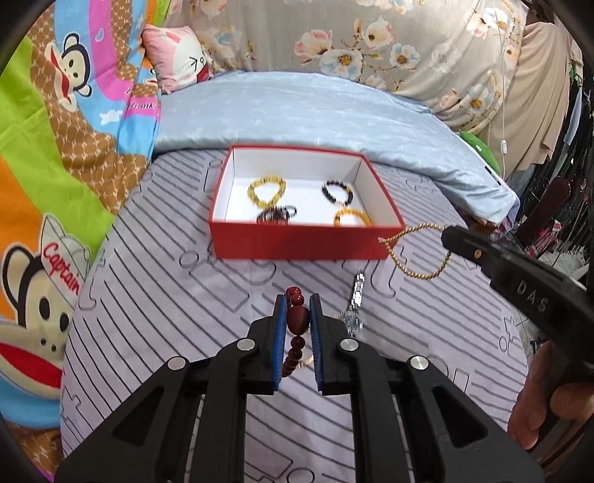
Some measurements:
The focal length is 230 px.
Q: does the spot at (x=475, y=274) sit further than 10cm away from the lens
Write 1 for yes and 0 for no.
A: 1
